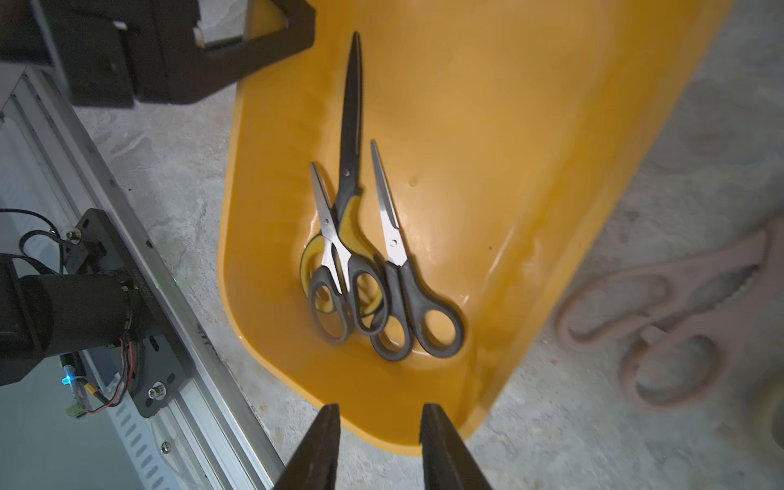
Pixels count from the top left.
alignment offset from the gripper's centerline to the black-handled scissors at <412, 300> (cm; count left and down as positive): -1.7, 2.0
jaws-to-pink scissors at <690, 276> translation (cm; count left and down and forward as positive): -17.2, -0.7, 7.2
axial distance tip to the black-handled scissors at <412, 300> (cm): 8.8
